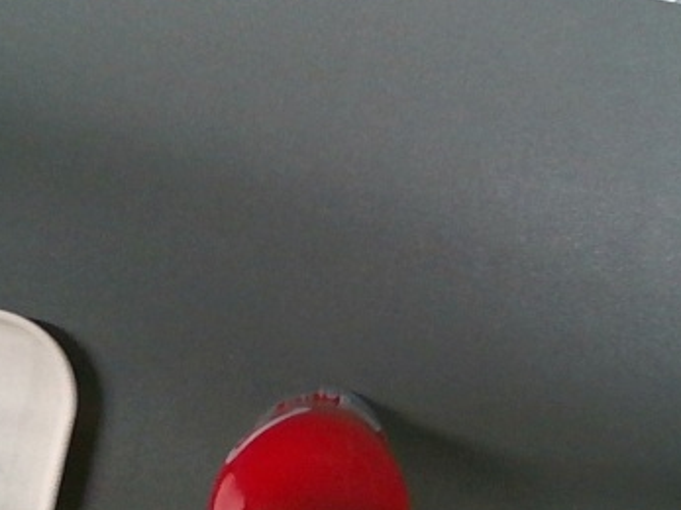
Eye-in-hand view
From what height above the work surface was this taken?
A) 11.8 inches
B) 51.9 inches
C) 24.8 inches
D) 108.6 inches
A
